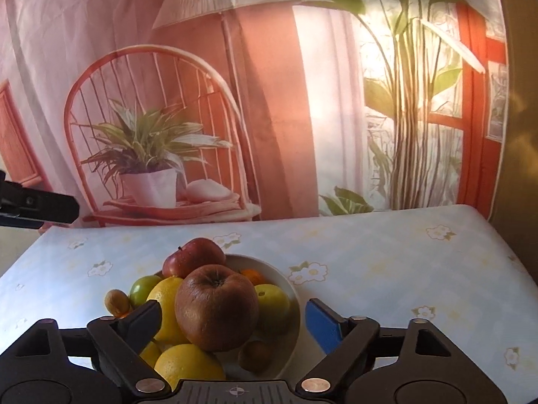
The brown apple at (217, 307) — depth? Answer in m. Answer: 0.184
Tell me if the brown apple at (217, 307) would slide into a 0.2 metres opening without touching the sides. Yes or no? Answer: Yes.
